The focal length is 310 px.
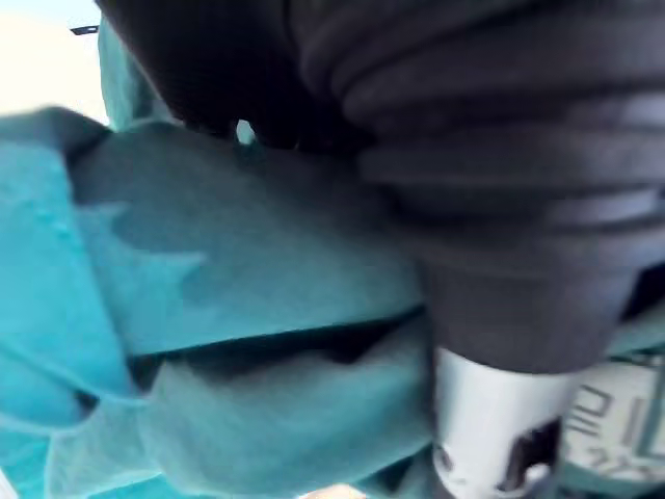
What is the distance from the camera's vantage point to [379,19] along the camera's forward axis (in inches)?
1.85

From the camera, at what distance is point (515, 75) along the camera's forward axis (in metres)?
0.04

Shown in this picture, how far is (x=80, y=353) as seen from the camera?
2.52 inches

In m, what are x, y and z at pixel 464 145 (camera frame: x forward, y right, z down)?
(0.051, 0.020, -0.019)

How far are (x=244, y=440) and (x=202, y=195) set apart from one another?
5.3 cm

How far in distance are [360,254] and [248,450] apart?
0.162 ft

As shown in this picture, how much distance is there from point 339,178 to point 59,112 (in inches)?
2.39

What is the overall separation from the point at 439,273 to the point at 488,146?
0.99 inches

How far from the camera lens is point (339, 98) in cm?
6.0

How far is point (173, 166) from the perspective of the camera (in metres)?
0.07

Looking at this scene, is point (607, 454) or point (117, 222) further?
point (607, 454)

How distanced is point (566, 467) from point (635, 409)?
0.99 inches

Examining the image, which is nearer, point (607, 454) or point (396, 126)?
point (396, 126)

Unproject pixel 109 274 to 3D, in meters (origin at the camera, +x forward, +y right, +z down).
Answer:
(0.062, -0.046, 0.003)

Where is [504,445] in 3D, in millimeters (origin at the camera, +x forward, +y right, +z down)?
(65, 34, 38)

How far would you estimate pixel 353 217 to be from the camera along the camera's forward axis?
0.07m

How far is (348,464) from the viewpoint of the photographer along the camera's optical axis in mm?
73

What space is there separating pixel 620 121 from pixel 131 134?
8.8 cm

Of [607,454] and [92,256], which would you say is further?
[607,454]

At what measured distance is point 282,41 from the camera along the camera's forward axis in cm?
6.1

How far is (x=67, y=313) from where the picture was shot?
0.06 m
